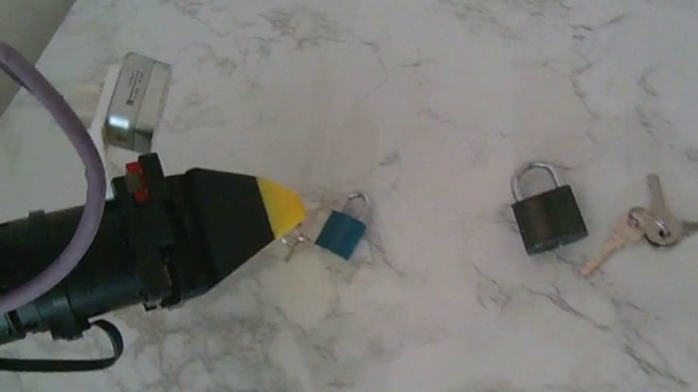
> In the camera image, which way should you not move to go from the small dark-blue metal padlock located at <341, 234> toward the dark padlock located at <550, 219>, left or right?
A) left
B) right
A) left
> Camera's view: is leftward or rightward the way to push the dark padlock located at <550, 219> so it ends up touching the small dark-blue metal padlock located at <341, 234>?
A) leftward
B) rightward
A) leftward
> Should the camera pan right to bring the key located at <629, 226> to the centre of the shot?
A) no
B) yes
B) yes
